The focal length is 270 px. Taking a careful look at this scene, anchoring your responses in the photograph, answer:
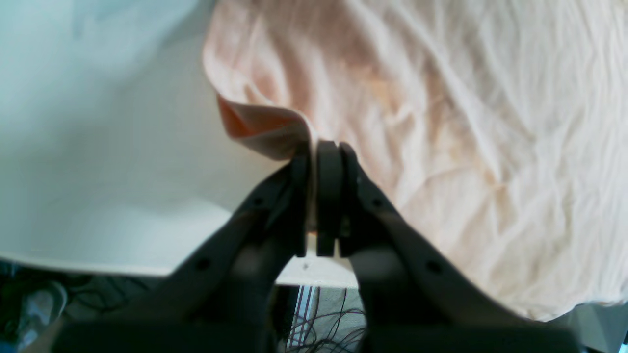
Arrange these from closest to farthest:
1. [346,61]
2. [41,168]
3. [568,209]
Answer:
[41,168], [346,61], [568,209]

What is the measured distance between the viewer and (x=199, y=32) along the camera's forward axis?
0.416ft

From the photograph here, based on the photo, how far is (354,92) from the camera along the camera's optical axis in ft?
0.517

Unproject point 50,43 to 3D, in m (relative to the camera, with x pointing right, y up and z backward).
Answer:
(-0.112, 0.057, -0.108)

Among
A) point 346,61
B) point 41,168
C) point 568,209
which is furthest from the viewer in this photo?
point 568,209

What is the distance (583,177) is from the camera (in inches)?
9.55

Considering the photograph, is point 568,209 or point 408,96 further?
point 568,209

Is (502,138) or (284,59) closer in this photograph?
(284,59)

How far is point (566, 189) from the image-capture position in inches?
9.25

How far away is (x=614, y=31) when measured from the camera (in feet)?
0.846

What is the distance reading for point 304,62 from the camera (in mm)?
145

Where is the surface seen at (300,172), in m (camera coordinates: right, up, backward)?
(-0.007, 0.003, -0.095)

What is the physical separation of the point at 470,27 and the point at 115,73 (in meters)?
0.216

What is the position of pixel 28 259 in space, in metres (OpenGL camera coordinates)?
(-0.121, -0.033, -0.108)

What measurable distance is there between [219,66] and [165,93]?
28 millimetres

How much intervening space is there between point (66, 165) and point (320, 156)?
108 millimetres

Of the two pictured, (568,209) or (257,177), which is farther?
(568,209)

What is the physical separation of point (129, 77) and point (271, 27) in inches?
2.79

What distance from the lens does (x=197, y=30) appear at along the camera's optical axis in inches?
4.98

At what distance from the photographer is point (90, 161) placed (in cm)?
11.4

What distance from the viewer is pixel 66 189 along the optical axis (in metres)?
0.112

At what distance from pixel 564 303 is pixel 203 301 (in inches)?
12.58

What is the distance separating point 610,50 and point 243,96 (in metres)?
0.356
